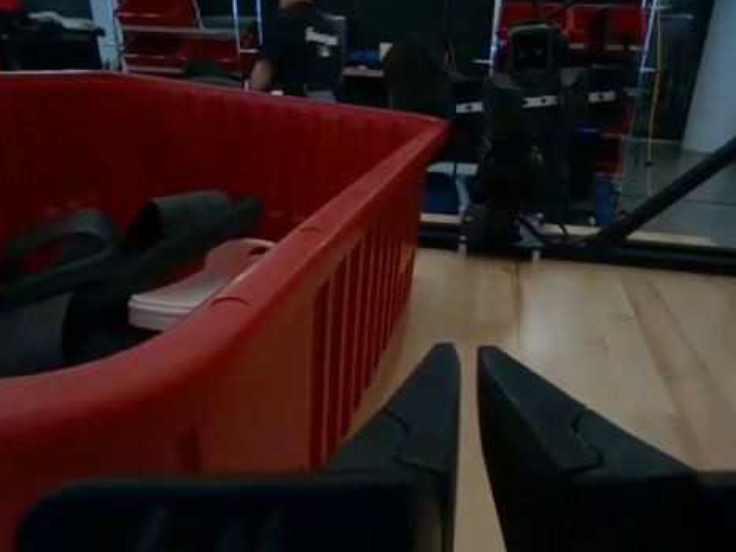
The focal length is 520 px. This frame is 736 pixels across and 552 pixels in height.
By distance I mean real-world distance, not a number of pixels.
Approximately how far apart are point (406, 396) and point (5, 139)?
59.3 cm

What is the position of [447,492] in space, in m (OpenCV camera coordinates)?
(0.010, 0.027, 0.063)

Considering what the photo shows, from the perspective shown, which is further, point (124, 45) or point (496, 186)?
point (124, 45)

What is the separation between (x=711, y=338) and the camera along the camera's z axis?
1.716 feet

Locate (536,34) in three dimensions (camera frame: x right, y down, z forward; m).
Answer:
(0.186, -0.267, 0.553)

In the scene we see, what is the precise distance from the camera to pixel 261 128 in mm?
632

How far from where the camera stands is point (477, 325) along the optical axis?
1.825ft

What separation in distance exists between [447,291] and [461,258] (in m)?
0.125

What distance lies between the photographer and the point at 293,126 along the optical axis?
622 millimetres

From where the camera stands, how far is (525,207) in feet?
2.448

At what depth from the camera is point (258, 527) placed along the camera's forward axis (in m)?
0.036

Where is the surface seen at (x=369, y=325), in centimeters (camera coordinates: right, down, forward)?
(0.2, 3.7, 38.9)

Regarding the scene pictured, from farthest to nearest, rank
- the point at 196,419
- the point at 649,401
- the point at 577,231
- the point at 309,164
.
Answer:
the point at 577,231 > the point at 309,164 > the point at 649,401 > the point at 196,419

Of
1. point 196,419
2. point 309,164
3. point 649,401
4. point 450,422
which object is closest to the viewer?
point 450,422

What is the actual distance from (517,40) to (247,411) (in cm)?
53.1

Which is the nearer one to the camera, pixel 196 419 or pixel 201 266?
pixel 196 419

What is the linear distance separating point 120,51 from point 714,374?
14.058 feet

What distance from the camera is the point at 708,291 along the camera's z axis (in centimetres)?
63.7

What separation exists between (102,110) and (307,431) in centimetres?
54.0

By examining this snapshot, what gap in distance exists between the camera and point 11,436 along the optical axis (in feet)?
0.326

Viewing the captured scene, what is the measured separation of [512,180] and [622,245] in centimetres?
20.4

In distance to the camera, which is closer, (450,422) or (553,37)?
(450,422)

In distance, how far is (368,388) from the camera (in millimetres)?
446
